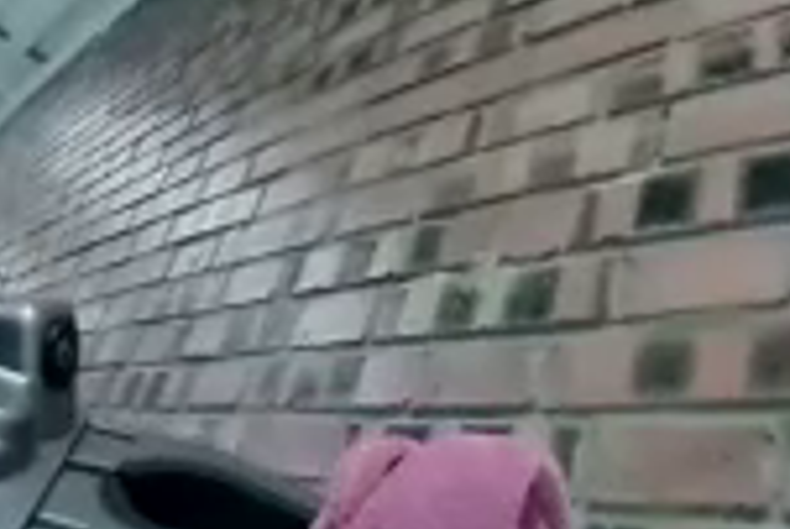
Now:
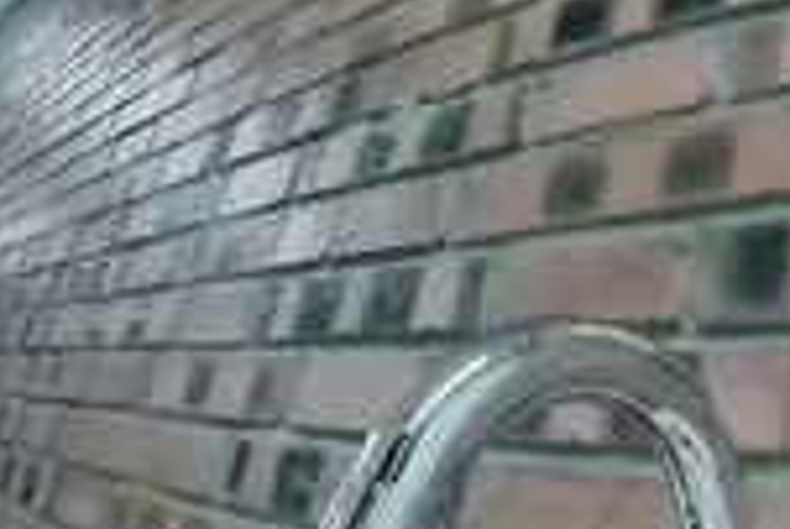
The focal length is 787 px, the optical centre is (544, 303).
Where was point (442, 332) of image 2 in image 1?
hidden
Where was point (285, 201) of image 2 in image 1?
[362, 341]
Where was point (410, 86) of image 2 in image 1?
[492, 243]
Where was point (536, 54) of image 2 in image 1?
[621, 230]
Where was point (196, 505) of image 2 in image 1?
out of view
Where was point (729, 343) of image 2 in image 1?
out of view
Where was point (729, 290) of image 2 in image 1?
out of view
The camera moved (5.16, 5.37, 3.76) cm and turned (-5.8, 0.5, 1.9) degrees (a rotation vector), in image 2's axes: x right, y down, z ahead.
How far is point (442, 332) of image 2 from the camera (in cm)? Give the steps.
In image 1: hidden, so can't triangulate
Depth by eye ≈ 46.1 cm
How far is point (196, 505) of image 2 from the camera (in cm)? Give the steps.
In image 1: out of view, so can't triangulate
Depth by eye ≈ 55.9 cm
